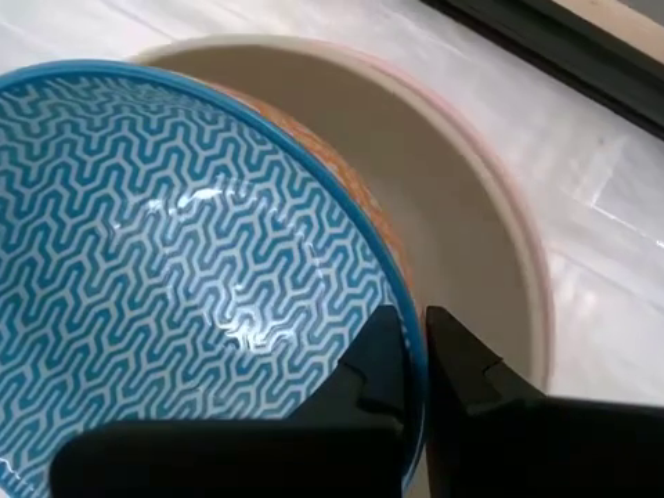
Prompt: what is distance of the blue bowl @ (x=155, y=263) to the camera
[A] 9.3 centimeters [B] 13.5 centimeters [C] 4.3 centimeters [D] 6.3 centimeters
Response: B

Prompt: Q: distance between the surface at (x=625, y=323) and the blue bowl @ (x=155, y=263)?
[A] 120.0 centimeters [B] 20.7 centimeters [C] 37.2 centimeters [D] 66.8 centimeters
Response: B

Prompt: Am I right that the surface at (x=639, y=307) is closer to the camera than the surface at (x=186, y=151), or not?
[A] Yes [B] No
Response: B

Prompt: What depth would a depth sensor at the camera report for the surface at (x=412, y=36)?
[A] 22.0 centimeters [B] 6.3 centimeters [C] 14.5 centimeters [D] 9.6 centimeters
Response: A

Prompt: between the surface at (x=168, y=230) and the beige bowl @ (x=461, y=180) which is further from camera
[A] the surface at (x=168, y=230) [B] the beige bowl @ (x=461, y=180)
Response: B

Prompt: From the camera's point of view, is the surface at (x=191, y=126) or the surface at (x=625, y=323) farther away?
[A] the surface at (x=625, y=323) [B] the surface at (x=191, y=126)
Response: A

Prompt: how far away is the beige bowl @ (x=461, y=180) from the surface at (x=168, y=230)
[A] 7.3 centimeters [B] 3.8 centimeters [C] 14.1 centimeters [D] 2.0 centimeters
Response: C

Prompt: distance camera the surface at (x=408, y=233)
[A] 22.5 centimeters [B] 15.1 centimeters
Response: A

